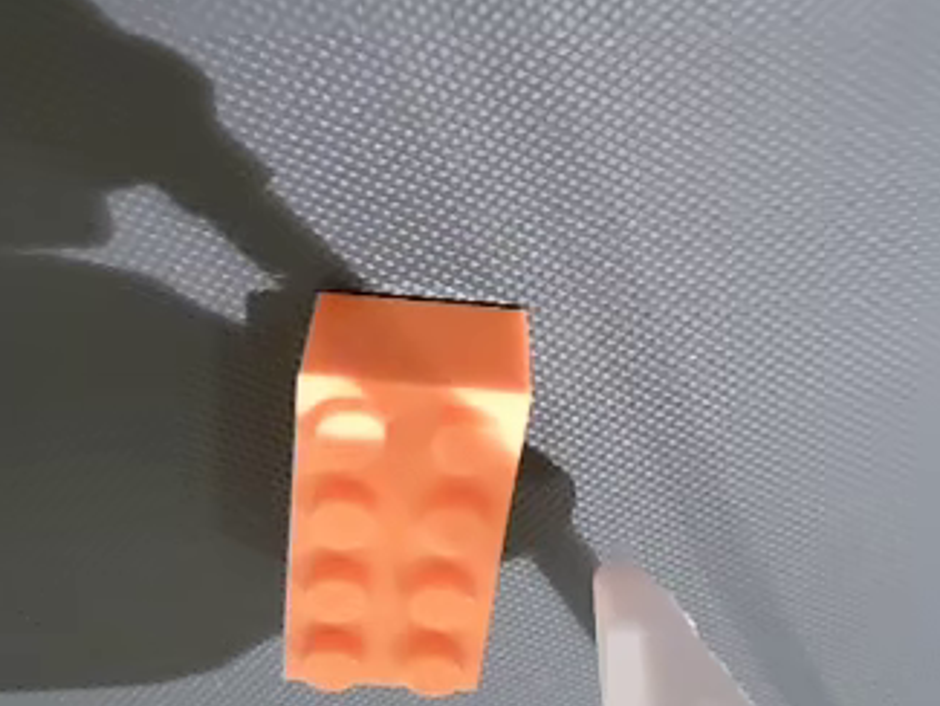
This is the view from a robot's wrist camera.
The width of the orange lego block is 2.0 centimetres.
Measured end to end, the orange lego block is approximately 4.0 centimetres.
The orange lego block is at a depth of 9.2 centimetres.
